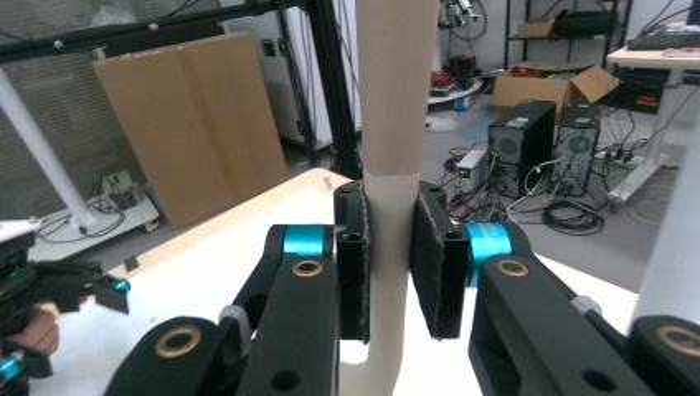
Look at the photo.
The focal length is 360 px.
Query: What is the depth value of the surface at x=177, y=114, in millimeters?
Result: 1873 millimeters.
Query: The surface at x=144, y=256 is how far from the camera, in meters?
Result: 0.669 meters.
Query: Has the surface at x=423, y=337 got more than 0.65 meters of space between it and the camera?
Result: No.
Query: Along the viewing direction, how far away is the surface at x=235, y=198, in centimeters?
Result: 223.3 centimeters.
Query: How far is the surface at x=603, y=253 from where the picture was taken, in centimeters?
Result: 137.1 centimeters.
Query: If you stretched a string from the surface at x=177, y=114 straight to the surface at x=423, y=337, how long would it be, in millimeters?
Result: 1863 millimeters.
